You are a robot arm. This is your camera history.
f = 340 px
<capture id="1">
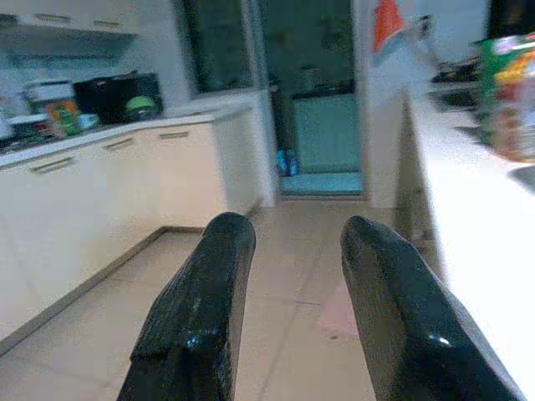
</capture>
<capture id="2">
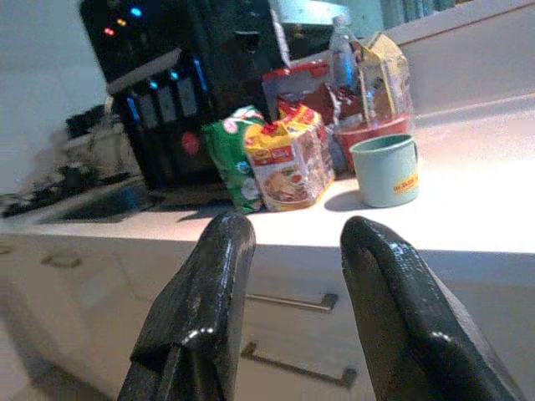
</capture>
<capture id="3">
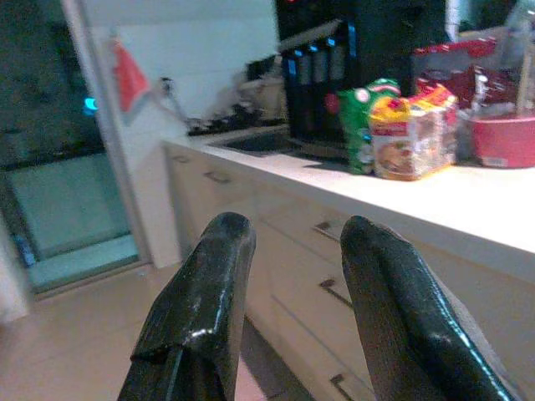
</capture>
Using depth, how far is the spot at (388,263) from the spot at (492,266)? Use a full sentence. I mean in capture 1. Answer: The segment joining the spot at (388,263) and the spot at (492,266) has a length of 240 mm.
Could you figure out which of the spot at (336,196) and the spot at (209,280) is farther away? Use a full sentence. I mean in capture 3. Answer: When the spot at (336,196) and the spot at (209,280) are compared by camera distance, the farther is the spot at (336,196).
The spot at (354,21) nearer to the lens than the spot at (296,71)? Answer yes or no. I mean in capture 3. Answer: Yes.
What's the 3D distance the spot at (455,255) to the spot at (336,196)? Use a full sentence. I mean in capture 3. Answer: The distance from the spot at (455,255) to the spot at (336,196) is 210 mm.
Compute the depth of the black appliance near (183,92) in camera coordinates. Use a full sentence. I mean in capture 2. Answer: Looking through the camera, the black appliance near (183,92) is about 623 mm away.
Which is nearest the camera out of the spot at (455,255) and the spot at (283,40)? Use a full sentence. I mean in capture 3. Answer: Weighing the spot at (455,255) against the spot at (283,40) for camera distance, the nearer is the spot at (455,255).
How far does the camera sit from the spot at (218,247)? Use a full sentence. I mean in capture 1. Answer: The camera sees the spot at (218,247) at a depth of 77 mm.
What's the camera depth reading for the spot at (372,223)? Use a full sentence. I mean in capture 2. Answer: The camera is separated from the spot at (372,223) by 93 mm.
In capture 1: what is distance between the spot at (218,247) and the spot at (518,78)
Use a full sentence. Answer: The direct distance between the spot at (218,247) and the spot at (518,78) works out to 503 mm.
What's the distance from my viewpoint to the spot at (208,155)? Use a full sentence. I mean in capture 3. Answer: In camera coordinates, the spot at (208,155) has a depth of 1059 mm.
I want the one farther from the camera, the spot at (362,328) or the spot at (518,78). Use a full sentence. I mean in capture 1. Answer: Ranking the spot at (362,328) and the spot at (518,78) by depth, the farther comes out as the spot at (518,78).
